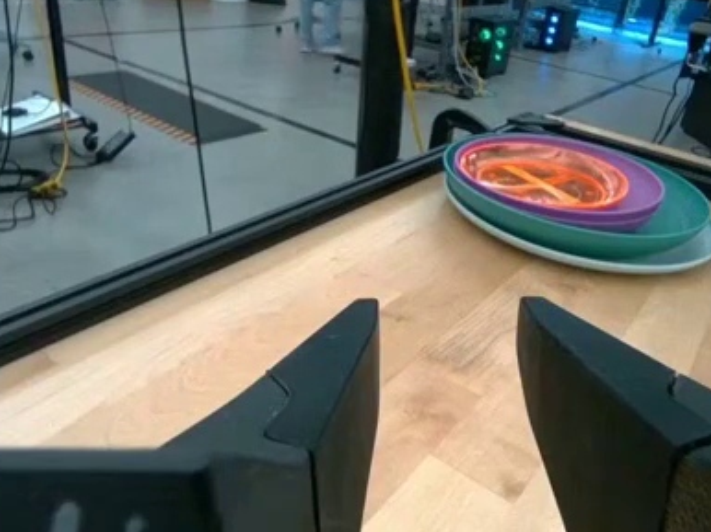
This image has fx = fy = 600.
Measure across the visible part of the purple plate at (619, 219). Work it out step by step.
Physical span ≈ 19.2 cm
Edge pixels: (455, 153), (660, 204)
Span in the image = √((660 − 455)² + (204 − 153)²) = 211 px
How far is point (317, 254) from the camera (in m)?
0.472
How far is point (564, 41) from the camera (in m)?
5.472
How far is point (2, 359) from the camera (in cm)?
32.8
